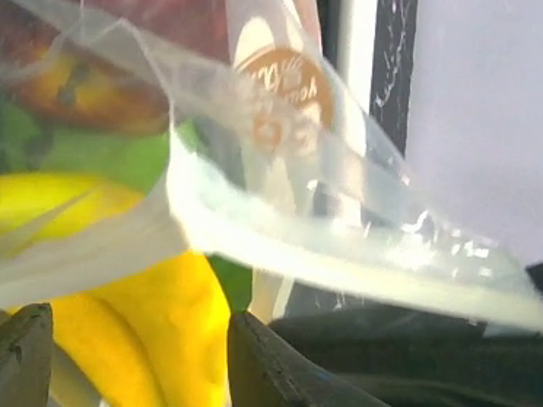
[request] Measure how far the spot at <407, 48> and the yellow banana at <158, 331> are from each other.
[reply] approximately 458 millimetres
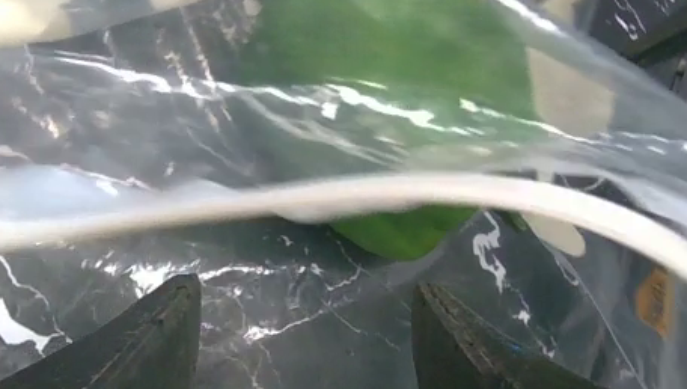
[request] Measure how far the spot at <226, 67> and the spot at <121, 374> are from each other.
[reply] approximately 125 millimetres
